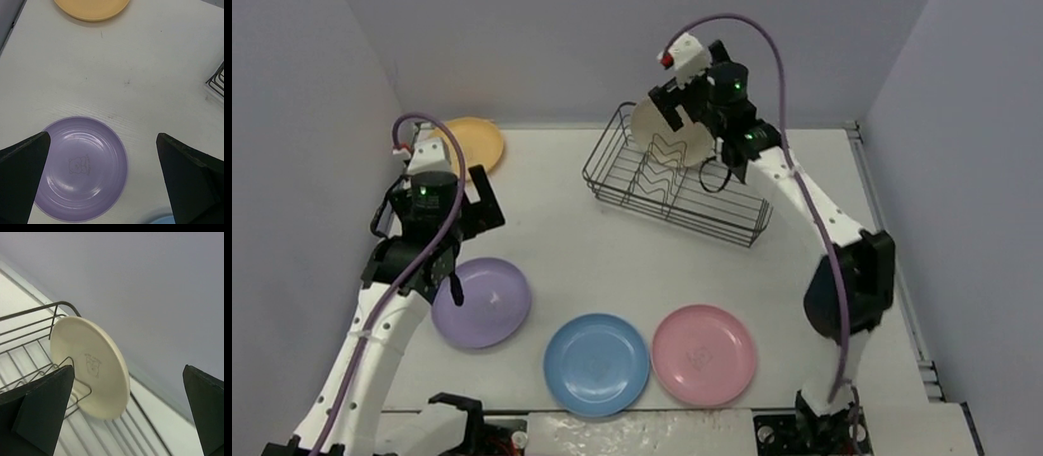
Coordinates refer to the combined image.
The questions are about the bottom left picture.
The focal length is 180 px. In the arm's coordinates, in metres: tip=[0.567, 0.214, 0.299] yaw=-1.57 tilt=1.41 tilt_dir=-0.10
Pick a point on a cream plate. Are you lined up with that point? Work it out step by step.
Cream plate: pixel (91, 367)
Going straight down, the gripper lands at: (52, 415)
Error right in the picture ≈ 0.028 m
Error up in the picture ≈ 0.065 m
Picture right, in the arm's axes = (cos(yaw), sin(yaw)) = (cos(-1.57), sin(-1.57)) = (0.001, -1.000)
Picture up, in the arm's axes = (-sin(yaw), cos(yaw)) = (1.000, 0.001)
Move = error right * picture right + error up * picture up = 0.028 * (0.001, -1.000) + 0.065 * (1.000, 0.001) = (0.065, -0.028) m
New position = tip + move = (0.567, 0.214) + (0.065, -0.028) = (0.632, 0.186) m
Distance to move = sqrt(0.065^2 + (-0.028)^2) = 0.071 m
Lined up (within 0.02 m)? 0.071 >= 0.02, so no
